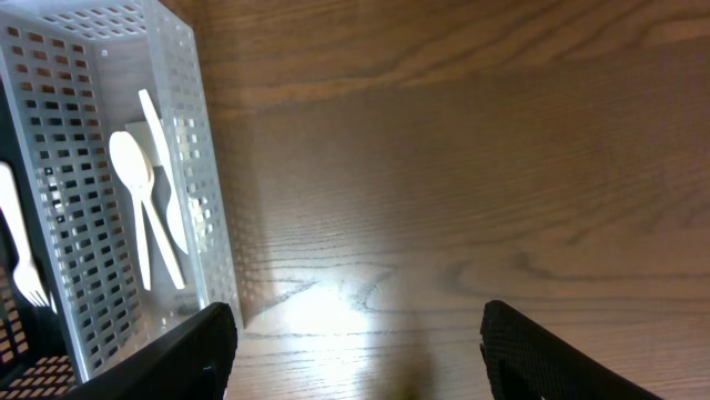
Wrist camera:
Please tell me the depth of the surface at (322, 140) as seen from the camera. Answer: 35.4 cm
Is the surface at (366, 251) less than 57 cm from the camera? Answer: Yes
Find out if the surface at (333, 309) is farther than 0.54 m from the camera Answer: No
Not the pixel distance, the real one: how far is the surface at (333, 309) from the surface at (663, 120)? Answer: 37.1 cm
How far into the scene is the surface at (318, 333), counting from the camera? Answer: 39.1 cm
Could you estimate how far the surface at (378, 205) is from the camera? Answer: 36.3 cm
